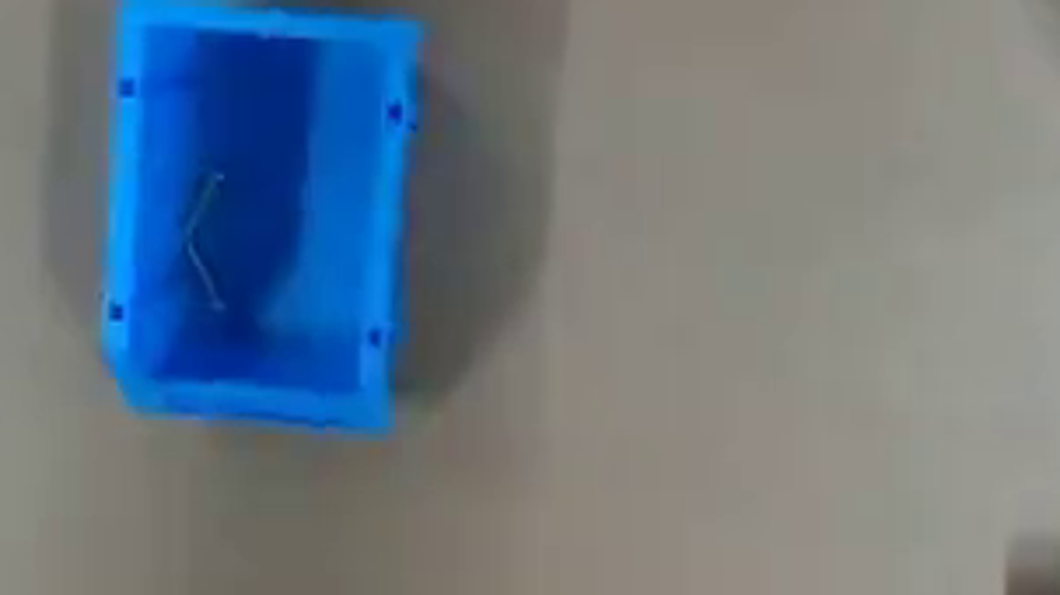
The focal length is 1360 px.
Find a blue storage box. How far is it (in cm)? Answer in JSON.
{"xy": [264, 124], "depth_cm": 59.6}
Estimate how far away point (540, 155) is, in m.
0.597
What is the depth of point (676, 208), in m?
0.601
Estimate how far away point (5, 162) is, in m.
0.598
